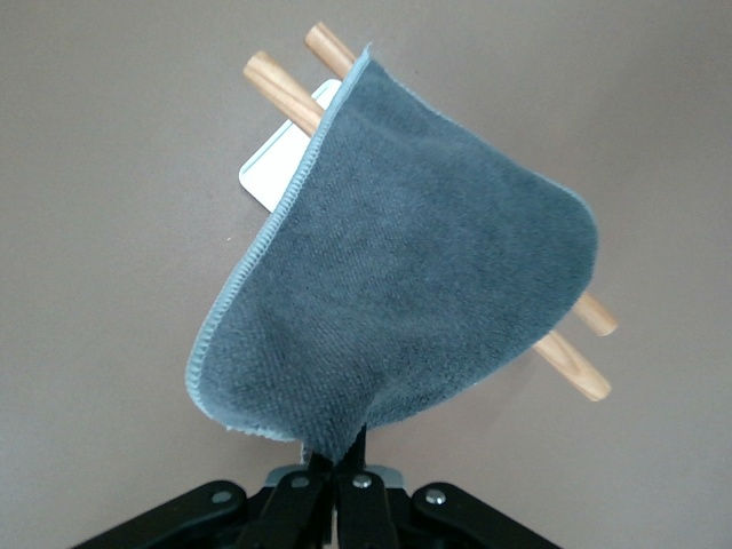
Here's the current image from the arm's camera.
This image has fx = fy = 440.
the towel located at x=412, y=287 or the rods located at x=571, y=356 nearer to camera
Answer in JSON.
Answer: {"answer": "towel"}
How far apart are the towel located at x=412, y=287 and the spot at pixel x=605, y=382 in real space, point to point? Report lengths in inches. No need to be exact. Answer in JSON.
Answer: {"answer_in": 5}
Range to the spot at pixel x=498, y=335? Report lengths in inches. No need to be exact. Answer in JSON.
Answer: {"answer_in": 7}
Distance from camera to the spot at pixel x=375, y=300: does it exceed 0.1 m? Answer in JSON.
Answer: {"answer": true}
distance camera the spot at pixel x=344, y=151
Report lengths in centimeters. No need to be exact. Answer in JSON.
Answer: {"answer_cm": 19}
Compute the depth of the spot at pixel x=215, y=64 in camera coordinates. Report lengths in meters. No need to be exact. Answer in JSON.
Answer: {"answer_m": 0.32}
